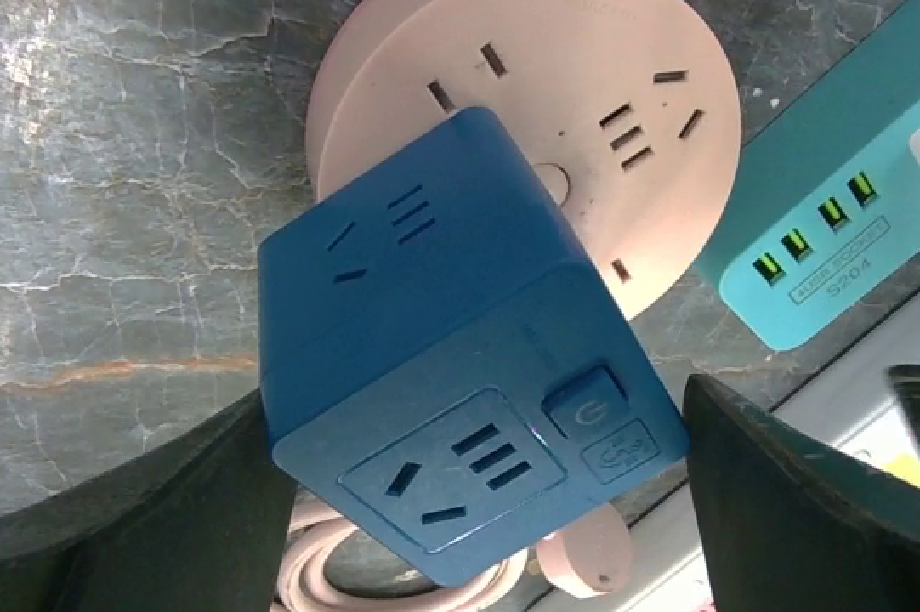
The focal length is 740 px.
Operator: What forward distance along the gripper's axis separates the fingertips from the round pink socket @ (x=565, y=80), in cm? Round it. Write numbers in words.
Robot: five centimetres
Operator: Is the round pink socket sitting left or right of the fingertips?
Robot: right
Operator: Fingertips to the blue cube plug: how far, in cm? Round it. Write numbers in words.
Robot: four centimetres
